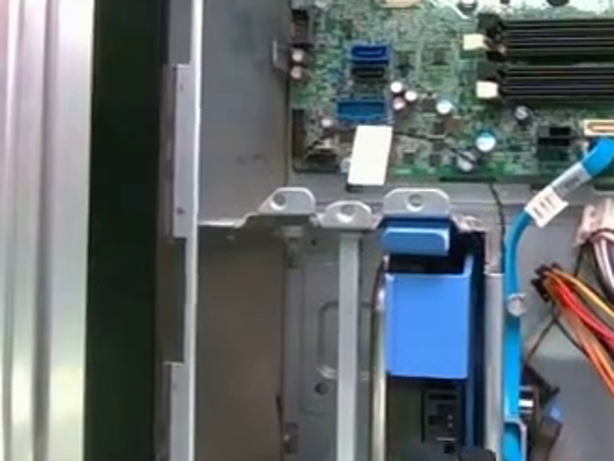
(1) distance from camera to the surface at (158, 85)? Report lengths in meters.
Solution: Around 0.191 meters.
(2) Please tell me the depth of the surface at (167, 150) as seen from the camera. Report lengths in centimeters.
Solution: Depth: 19.5 centimeters.
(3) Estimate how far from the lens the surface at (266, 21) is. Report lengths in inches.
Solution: It's about 12.5 inches away.
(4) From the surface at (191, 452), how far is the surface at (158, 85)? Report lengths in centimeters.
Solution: 9.4 centimeters
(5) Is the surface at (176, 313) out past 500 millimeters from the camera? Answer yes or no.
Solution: No
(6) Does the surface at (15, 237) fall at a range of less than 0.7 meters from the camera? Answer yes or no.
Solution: Yes
